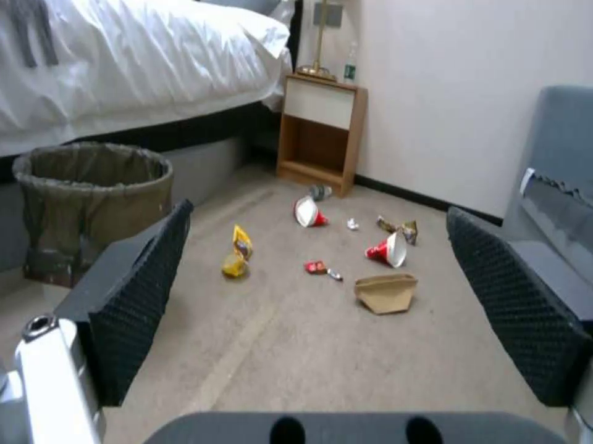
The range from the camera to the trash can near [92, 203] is 0.464 m.
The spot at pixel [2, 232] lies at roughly 0.674 m from the camera.
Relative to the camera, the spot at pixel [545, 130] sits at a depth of 1.271 m.
